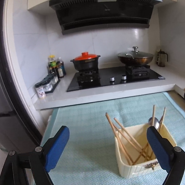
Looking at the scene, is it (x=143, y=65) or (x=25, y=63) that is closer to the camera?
(x=25, y=63)

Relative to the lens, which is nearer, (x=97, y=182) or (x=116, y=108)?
(x=97, y=182)

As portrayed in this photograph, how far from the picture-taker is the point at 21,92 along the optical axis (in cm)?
56.8

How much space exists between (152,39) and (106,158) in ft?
4.11

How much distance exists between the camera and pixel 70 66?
1.15 meters

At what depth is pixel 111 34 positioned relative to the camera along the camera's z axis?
0.98 m

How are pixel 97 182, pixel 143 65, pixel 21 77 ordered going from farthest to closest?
pixel 143 65 → pixel 21 77 → pixel 97 182

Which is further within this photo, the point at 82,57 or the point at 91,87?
the point at 82,57

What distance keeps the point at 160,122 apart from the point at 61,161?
399 millimetres

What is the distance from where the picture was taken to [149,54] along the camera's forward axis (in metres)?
0.77

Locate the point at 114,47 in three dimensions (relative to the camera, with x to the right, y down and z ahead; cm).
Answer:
(22.2, -48.6, 105.3)

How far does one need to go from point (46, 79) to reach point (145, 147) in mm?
798

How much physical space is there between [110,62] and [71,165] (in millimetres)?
1049

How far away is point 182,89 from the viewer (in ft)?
1.69

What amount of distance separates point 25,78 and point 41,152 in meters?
0.71

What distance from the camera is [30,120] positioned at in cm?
66.5

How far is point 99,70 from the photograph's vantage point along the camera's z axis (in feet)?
3.44

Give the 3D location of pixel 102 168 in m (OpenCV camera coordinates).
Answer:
(0.025, 0.264, 0.300)

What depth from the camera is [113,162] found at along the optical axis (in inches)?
12.37

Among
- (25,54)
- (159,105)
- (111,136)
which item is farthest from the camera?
(25,54)

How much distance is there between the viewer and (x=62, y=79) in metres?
1.02

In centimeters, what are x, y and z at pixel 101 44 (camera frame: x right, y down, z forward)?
(8.0, -50.5, 104.3)

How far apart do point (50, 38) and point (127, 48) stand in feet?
2.83
